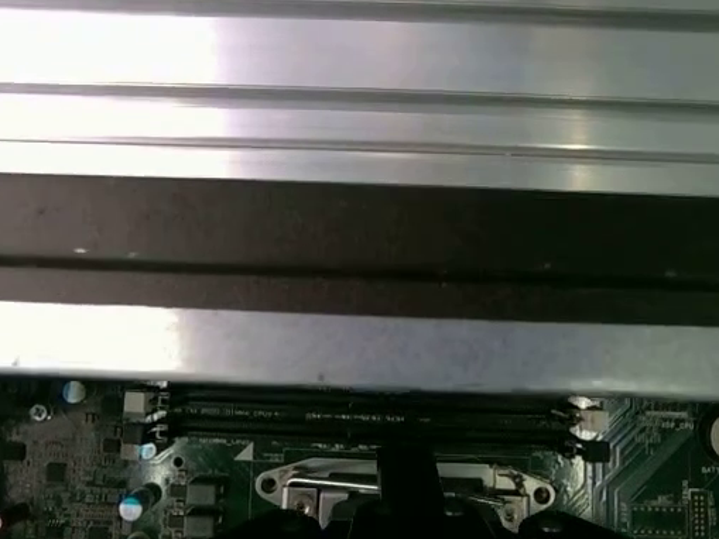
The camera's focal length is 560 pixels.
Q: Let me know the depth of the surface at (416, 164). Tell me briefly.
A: It's roughly 9.1 inches from the lens.
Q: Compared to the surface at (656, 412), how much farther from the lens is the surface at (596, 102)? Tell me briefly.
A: The surface at (596, 102) is 1.3 inches farther back.
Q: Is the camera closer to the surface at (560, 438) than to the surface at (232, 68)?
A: yes
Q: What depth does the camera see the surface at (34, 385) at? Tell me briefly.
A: That's 7.9 inches.
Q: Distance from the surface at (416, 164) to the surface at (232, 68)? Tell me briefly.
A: They're about 3.4 inches apart.
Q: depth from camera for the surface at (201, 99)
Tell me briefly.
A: Roughly 9.2 inches from the viewpoint.
